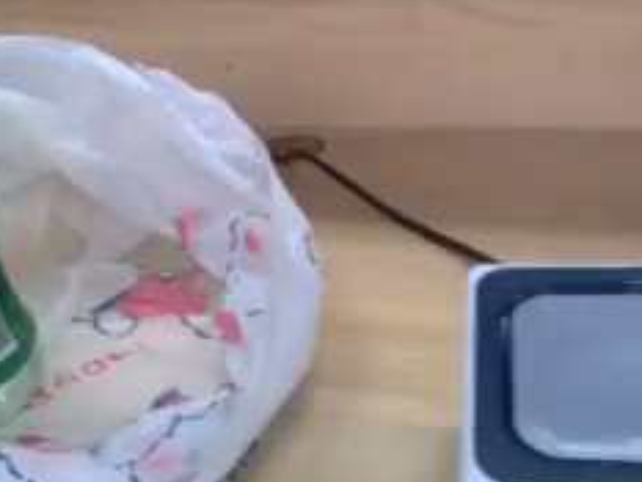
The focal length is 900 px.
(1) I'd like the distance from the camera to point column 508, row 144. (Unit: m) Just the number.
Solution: 0.560
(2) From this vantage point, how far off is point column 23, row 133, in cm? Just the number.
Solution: 43.6
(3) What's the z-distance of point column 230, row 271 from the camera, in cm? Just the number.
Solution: 40.5
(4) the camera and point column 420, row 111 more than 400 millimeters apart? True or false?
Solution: true
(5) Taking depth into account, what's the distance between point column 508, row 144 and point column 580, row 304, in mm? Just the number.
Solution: 287
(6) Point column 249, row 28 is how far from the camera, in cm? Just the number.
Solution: 59.9
